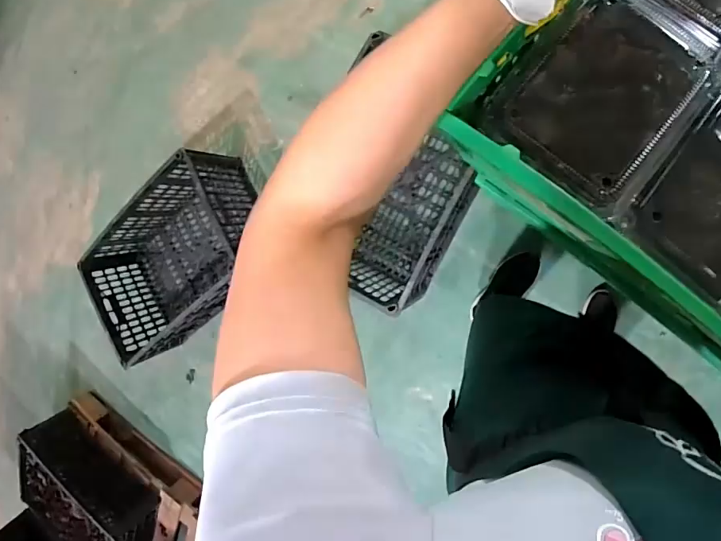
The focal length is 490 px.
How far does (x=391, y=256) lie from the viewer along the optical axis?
1318 millimetres

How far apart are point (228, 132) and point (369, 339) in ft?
2.49

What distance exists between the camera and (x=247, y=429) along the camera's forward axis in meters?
0.19

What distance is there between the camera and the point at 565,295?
121.0cm

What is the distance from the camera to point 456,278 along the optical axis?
4.204 feet

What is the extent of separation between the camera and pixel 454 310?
4.231 feet

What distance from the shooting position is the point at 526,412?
15.43 inches

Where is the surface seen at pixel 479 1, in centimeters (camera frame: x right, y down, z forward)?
(5.4, -14.8, 23.3)

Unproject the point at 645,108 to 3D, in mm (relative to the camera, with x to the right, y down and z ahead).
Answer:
(211, -133, 319)

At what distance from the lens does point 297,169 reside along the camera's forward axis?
24.9 centimetres

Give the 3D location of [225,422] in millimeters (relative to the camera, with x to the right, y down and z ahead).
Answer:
(-61, 62, 199)

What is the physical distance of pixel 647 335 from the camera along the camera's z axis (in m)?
1.12

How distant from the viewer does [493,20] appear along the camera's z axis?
241 millimetres

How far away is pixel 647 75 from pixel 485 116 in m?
0.14
